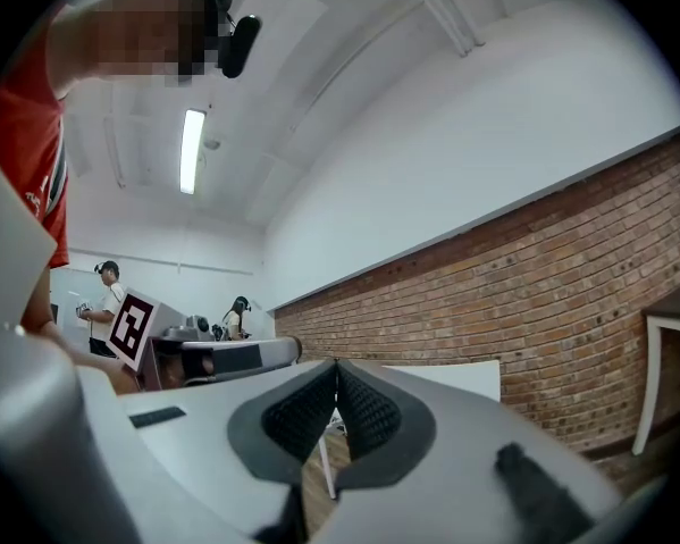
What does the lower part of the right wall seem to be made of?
It seems to be made of bricks.
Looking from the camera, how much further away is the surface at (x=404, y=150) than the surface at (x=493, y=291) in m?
Roughly 0.37 metres.
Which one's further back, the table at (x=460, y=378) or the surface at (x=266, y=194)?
The surface at (x=266, y=194).
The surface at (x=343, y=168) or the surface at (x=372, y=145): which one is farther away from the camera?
The surface at (x=343, y=168).
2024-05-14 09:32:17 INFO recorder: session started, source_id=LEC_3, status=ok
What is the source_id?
LEC_3
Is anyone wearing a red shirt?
Yes, someone at the left.
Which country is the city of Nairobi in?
Kenya
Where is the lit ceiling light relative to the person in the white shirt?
The light is on the ceiling, above the person in the white shirt.
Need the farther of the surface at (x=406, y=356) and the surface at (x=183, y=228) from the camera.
The surface at (x=183, y=228).
